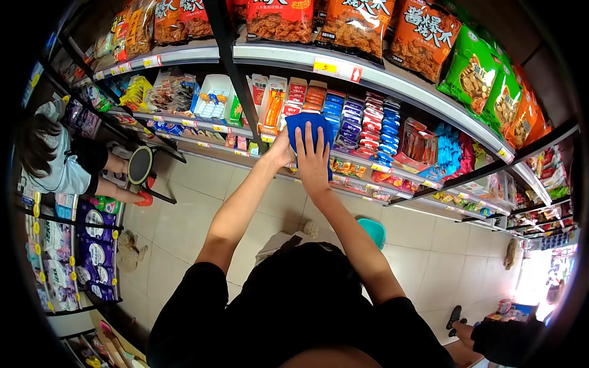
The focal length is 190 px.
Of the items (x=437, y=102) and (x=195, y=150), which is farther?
(x=195, y=150)

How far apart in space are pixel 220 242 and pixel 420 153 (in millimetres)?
675

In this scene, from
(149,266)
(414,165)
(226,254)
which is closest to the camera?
(226,254)

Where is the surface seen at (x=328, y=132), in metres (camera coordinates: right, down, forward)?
(0.074, -0.123, 0.465)

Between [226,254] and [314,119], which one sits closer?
[226,254]

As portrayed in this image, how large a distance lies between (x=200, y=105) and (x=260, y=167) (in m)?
0.566

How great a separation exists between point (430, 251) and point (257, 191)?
1.745m

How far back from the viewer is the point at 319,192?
40.0 centimetres

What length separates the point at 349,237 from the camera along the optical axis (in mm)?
347

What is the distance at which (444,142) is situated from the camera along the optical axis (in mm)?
576

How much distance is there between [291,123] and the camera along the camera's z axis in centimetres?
43.5

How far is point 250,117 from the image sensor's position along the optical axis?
23.41 inches

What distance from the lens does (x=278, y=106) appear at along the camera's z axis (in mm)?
691

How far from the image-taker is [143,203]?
1.278 metres

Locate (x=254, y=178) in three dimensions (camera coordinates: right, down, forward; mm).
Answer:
(-94, -6, 391)

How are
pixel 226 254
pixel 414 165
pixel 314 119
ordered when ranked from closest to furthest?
1. pixel 226 254
2. pixel 314 119
3. pixel 414 165

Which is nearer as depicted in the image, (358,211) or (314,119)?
(314,119)

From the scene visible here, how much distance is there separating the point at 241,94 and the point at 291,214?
1019 mm

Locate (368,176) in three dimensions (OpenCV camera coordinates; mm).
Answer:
(377, -25, 978)

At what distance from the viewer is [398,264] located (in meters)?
1.231

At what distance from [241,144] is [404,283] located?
155.9cm

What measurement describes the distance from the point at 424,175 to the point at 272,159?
64.6 cm

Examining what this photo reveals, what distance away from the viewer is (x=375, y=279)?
29.1 centimetres
